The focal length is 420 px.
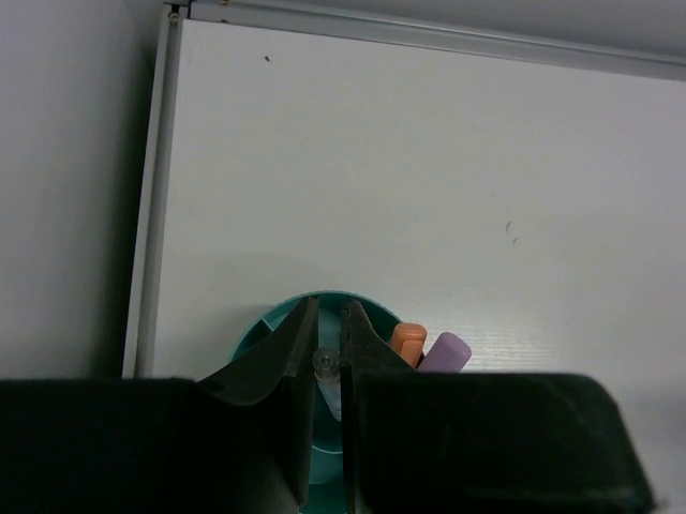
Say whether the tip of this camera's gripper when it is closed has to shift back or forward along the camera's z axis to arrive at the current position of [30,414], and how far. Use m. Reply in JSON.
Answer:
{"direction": "back", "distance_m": 0.117}

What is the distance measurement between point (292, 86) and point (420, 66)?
15.3 centimetres

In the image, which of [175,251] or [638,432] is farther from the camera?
[638,432]

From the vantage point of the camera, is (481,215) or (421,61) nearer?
(481,215)

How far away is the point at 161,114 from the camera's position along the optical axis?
1.420 feet

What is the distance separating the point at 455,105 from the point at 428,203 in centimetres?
12.9

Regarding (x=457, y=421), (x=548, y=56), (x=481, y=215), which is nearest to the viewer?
(x=457, y=421)

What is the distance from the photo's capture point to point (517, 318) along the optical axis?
427 millimetres

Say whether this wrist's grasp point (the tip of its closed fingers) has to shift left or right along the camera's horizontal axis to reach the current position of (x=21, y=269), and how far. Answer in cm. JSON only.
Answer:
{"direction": "left", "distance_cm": 22.9}

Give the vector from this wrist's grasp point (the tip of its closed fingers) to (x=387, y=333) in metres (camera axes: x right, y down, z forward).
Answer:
(0.036, 0.038, 0.160)

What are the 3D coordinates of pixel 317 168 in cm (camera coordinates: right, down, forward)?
(-3.0, -9.0, 42.6)

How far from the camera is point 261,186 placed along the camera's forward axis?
41.0 cm

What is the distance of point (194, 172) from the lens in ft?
1.316

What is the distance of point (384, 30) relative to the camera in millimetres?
499

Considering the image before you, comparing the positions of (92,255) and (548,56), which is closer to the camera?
(92,255)

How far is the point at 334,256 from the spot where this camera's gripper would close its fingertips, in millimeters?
259

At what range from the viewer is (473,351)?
0.410 m

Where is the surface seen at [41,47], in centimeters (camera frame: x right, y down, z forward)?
(-23.3, -16.0, 31.8)

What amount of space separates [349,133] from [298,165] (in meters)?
0.068

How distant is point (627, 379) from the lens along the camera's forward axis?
17.09 inches

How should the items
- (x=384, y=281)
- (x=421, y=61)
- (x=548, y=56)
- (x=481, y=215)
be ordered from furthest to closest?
(x=548, y=56) > (x=421, y=61) > (x=481, y=215) > (x=384, y=281)

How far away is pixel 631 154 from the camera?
1.672 ft

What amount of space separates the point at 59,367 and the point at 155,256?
0.121 metres

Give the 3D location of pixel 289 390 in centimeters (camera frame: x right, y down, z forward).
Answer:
(-1.0, 2.3, 7.2)

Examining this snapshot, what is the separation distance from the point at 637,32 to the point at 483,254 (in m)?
0.398

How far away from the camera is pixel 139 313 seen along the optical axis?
397 mm

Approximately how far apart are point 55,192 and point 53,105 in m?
0.069
